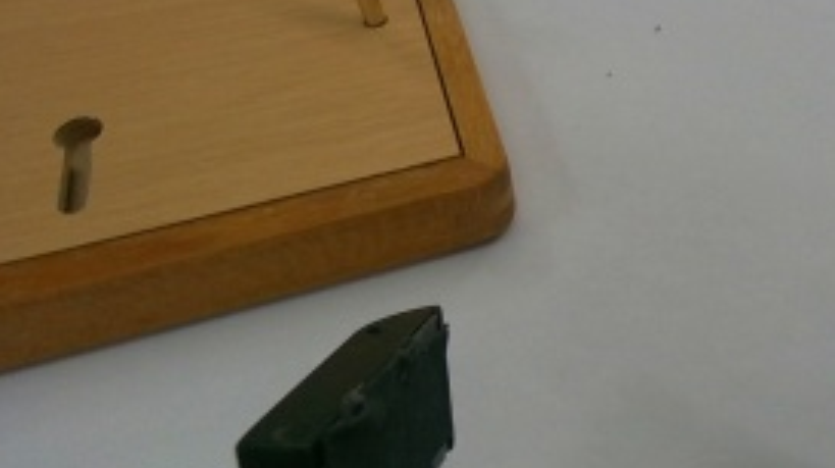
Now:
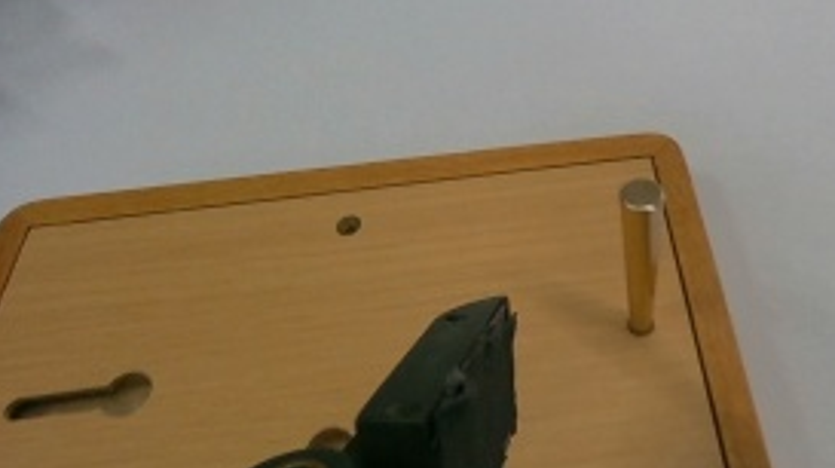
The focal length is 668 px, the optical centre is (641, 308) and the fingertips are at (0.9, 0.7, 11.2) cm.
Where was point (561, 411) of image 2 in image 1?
[298, 84]
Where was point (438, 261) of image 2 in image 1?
out of view
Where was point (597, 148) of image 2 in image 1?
out of view
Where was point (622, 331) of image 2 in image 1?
[359, 27]
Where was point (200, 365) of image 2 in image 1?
out of view
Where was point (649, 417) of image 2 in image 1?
[380, 78]
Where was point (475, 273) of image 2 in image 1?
[225, 3]
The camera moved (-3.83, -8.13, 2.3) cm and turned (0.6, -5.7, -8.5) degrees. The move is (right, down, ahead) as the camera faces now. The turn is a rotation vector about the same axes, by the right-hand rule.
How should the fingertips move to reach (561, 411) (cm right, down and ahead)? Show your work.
In image 1: (298, 84)
Lens distortion: small
With the camera's turn undone = (298, 84) rotated by (-0.6, 5.7, 8.5) degrees = (413, 60)
Parallax in y = 60 - 411 = -351 px
Pixels from centre = 60 - 308 = -248 px
Depth = (focal length · move down - pixels from centre · move ahead) / parallax = (668 · (-8.13) - (-248) · 2.3) / (-351) = (-5430.84 - (-570.4)) / (-351) = -4860.44 / (-351) = 13.8 cm
Right of the camera = (x - centre x) · depth / focal length = (561 - 641) · 13.8 / 668 = -1.7 cm
Down from the camera = (y - centre y) · depth / focal length = (411 - 308) · 13.8 / 668 = 2.1 cm
Offset = (right, down, depth) - fingertips = (-1.7, 2.1, 13.8) - (0.9, 0.7, 11.2) = (-2.6, 1.4, 2.6) cm
Between the fingers? no
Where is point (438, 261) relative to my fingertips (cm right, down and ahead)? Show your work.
In image 1: out of view, so can't triangulate
Estimated depth ≈ 15.6 cm
Right of the camera = (x - centre x) · depth / focal length = (438 - 641) · 15.6 / 668 = -4.7 cm
Down from the camera = (y - centre y) · depth / focal length = (261 - 308) · 15.6 / 668 = -1.1 cm
Offset = (right, down, depth) - fingertips = (-4.7, -1.1, 15.6) - (0.9, 0.7, 11.2) = (-5.6, -1.8, 4.4) cm
Between the fingers? no
